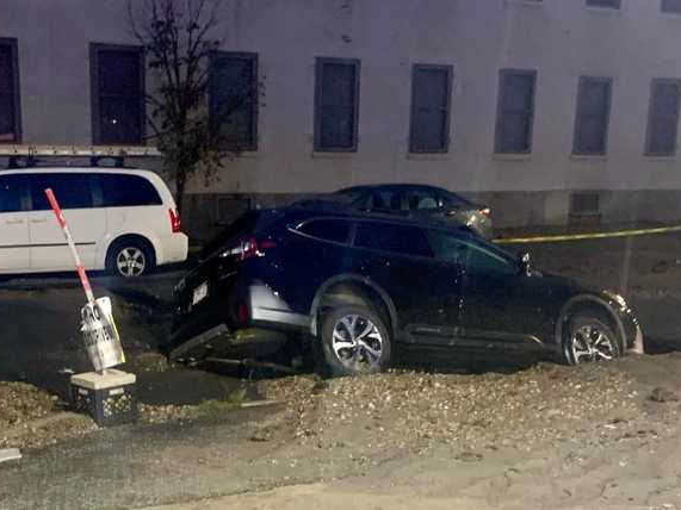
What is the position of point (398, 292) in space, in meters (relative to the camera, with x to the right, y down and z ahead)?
(0.54, 0.35, 7.99)

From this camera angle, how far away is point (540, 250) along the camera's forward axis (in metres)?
17.1

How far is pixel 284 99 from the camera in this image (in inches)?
734

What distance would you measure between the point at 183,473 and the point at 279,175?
1377 centimetres

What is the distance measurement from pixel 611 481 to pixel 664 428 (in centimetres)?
114

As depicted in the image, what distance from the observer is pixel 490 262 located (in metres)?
8.39

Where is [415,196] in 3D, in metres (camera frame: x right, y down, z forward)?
(1.36, -1.07, 15.63)

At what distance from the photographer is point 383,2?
19092mm

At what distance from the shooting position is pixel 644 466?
5393 mm

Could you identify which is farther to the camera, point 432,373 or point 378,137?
point 378,137

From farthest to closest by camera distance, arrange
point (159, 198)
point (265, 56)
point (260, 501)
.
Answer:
point (265, 56)
point (159, 198)
point (260, 501)

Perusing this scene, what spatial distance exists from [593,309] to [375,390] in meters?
2.77

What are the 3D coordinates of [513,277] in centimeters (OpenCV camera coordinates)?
(167, 21, 832)

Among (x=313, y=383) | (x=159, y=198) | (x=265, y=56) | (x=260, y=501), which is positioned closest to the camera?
(x=260, y=501)

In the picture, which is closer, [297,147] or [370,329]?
[370,329]

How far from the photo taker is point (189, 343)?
7.89 metres

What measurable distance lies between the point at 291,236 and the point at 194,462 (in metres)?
2.77

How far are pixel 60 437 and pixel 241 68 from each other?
44.1ft

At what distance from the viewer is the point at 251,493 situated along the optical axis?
497cm

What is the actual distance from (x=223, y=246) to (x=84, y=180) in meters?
5.14

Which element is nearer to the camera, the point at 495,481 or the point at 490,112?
the point at 495,481

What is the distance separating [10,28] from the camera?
16.5 meters

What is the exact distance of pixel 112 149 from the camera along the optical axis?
497 inches
